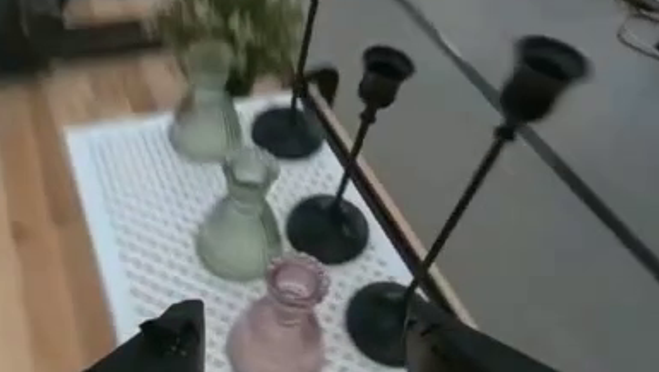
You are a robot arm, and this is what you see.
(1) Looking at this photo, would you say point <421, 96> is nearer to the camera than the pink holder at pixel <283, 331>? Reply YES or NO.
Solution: NO
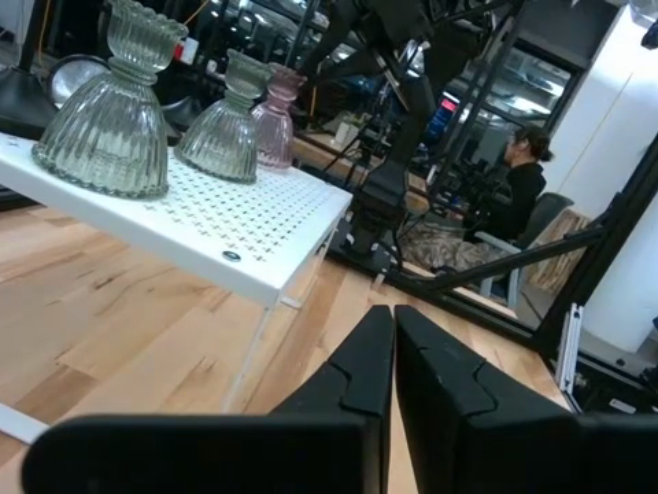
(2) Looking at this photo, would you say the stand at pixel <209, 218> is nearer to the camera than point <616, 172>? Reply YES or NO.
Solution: YES
